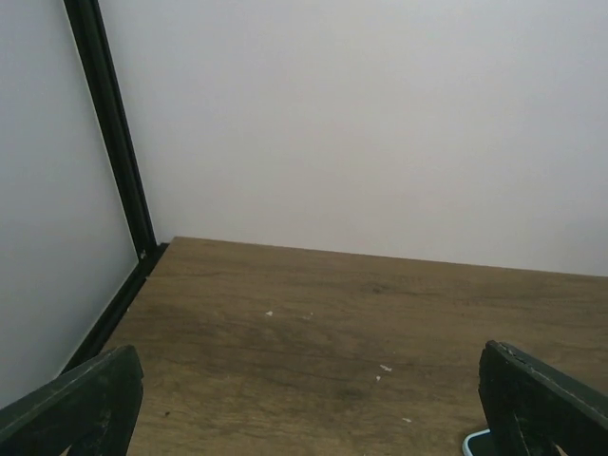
<question>Tell me the distance from the viewpoint to point (37, 157). Reply in plain English.</question>
<answer>The depth is 0.446 m.</answer>
<question>Say the depth of point (167, 293). Reply in plain English.</question>
<answer>Its depth is about 0.589 m.</answer>
<question>Length of the straight line joining point (446, 367) and point (167, 293)? Reply in plain English.</question>
<answer>About 0.429 m.</answer>
<question>Measure point (26, 258) to point (187, 280), straight line. Reply in plain English.</question>
<answer>Roughly 0.227 m in a straight line.</answer>
<question>How much distance separates the camera from point (26, 258)? Reply in plain English.</question>
<answer>Roughly 0.441 m from the viewpoint.</answer>
